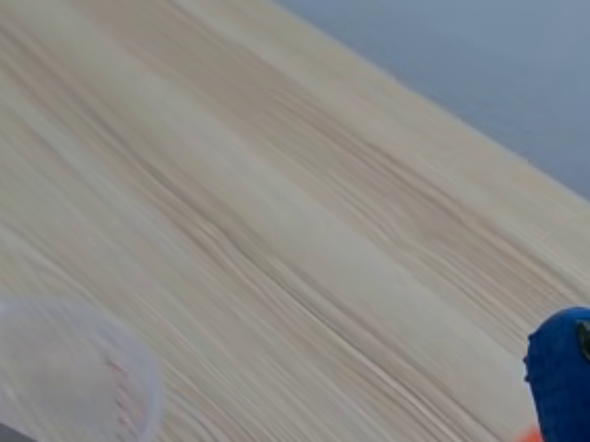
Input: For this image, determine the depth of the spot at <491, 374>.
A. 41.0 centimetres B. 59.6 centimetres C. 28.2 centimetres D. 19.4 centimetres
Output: A. 41.0 centimetres
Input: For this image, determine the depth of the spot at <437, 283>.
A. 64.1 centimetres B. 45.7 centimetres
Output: B. 45.7 centimetres
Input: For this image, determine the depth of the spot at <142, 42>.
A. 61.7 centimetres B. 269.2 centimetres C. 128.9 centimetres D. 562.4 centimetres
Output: A. 61.7 centimetres
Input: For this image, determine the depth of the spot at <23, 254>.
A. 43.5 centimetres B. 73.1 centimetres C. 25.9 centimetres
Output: A. 43.5 centimetres
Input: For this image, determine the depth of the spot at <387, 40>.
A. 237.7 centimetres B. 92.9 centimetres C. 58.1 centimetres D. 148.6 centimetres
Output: B. 92.9 centimetres
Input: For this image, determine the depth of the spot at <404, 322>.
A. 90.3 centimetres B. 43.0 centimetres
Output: B. 43.0 centimetres
